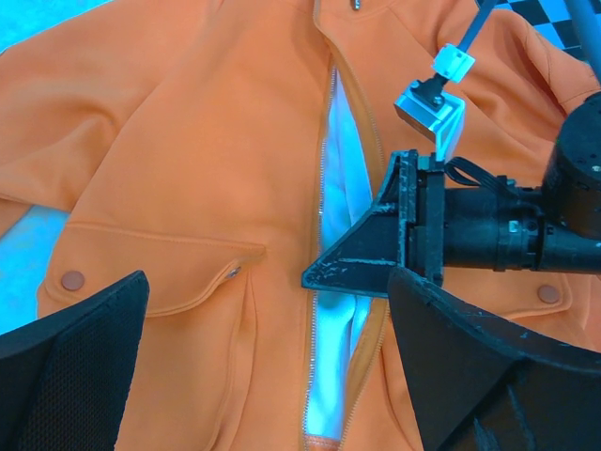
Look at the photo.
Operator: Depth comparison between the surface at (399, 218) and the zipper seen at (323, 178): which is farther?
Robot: The zipper seen at (323, 178).
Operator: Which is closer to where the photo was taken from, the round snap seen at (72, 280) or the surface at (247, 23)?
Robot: The round snap seen at (72, 280).
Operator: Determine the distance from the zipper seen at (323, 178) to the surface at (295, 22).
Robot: Approx. 18.4 cm.
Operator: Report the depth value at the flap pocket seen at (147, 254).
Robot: Approx. 31.9 cm.
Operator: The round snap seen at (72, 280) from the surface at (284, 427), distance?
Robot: Approx. 19.3 cm.
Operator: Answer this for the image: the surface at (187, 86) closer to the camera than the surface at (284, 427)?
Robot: No.
